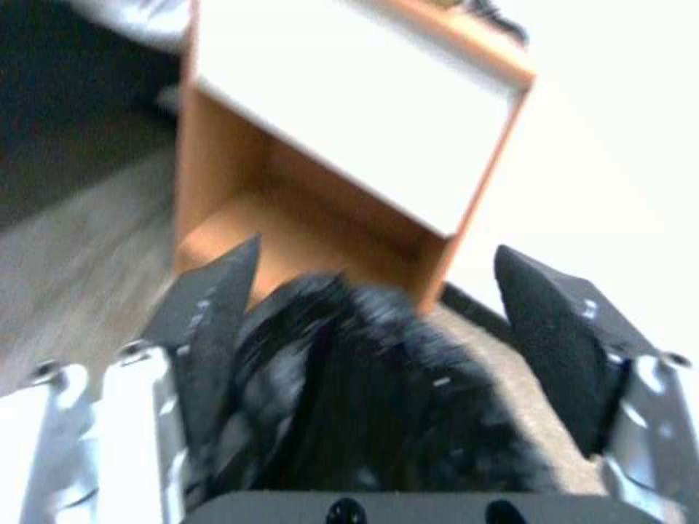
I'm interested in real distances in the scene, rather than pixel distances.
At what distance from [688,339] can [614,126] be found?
0.380 m

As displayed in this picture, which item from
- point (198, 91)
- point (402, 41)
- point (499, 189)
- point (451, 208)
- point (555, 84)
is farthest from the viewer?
point (499, 189)

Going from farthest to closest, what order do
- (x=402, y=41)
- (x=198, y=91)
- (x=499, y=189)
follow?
1. (x=499, y=189)
2. (x=198, y=91)
3. (x=402, y=41)

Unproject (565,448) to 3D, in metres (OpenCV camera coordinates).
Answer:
(0.437, 0.283, 0.704)

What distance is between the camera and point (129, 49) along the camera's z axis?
49.3 cm

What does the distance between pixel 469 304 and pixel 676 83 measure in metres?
0.469

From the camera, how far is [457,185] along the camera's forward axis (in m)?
0.410

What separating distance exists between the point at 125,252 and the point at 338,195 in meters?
0.422

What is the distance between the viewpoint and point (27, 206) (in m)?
0.584

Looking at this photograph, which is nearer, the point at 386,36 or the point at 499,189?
the point at 386,36

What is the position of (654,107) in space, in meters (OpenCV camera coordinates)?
(0.526, -0.198, 0.601)

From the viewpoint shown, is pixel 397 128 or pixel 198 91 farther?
pixel 198 91

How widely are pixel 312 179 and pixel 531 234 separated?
1.578 ft

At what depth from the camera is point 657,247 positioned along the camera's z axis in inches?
26.50

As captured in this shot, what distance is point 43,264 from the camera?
0.532 m

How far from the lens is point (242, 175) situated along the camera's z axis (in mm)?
684

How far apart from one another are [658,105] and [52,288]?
39.16 inches

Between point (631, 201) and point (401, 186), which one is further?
point (631, 201)

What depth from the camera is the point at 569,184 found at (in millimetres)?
683

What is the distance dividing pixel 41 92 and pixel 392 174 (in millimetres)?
413

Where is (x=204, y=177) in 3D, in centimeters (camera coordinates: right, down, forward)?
(-23.0, -10.0, 56.7)

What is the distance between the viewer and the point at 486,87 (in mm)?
359

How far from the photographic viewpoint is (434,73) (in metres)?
0.368
